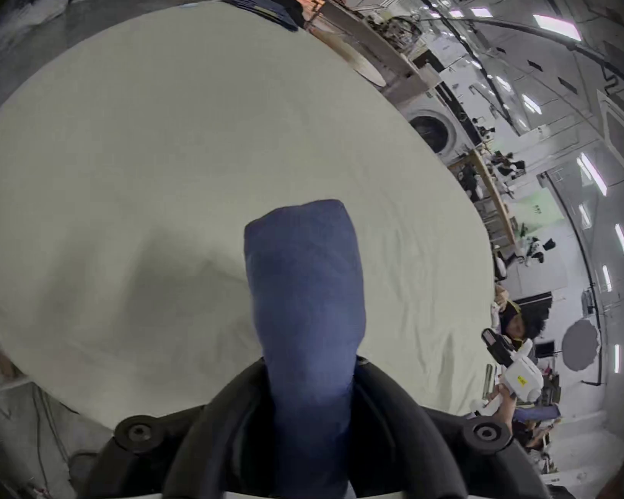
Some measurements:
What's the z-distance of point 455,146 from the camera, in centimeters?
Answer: Close to 130.9 cm.
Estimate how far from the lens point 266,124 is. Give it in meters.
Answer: Approximately 0.302 m.
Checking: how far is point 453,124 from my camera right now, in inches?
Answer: Roughly 45.7 in from the viewpoint.
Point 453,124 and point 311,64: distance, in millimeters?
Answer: About 1257 mm, straight-line.
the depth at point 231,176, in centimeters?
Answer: It's roughly 24.6 cm from the lens.
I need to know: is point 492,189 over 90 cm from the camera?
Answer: Yes
